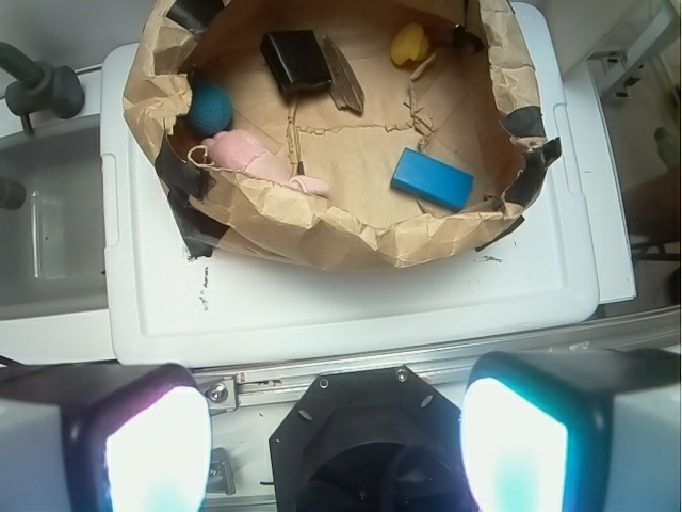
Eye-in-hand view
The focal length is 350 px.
the depth at pixel <232, 121>? (Unit: centimeters) Roughly is fine. Just the number.
30
Give the depth of pixel <51, 122> relative to the camera. (Unit: centimeters) Roughly is fine. Just the number.
31
How much distance lies between the white table at <319, 309> and pixel <229, 63>, point to point? (Unit: centimeters) Roughly is fine. Just the number.
23
What's the depth to the flat sky-blue rectangular block at <433, 178>? (Unit: centimeters) Roughly is fine. Just the number.
28
From where this photo was taken, how far away is the white table at <319, 309>? (Unit: centimeters) Roughly is fine. Just the number.
28
